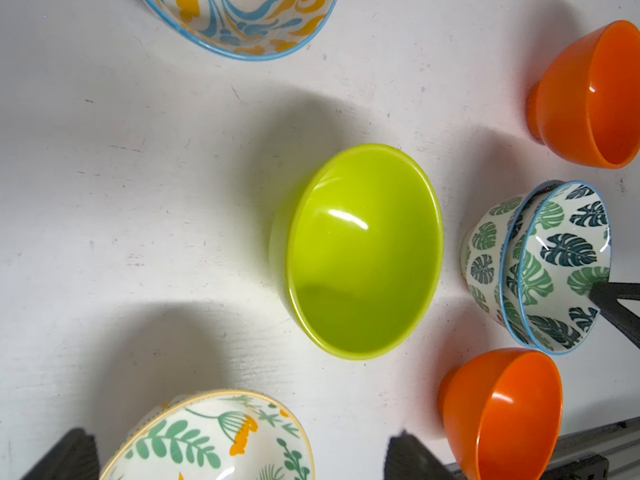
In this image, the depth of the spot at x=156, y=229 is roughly 198 millimeters.
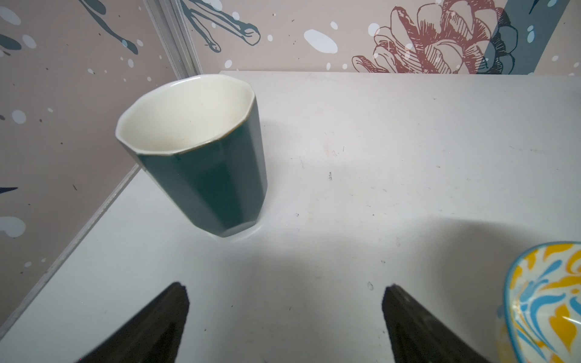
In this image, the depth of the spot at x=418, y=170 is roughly 227 millimeters.
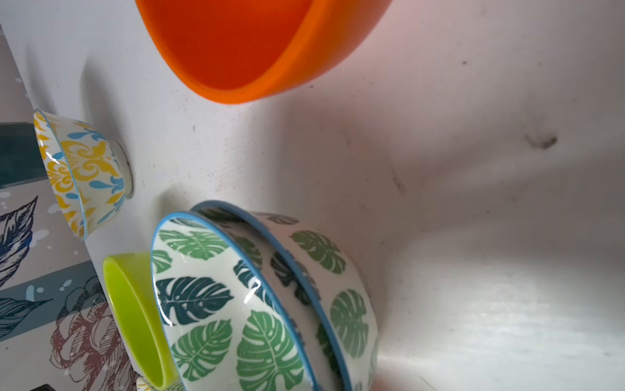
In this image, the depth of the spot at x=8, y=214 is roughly 662 millimeters.
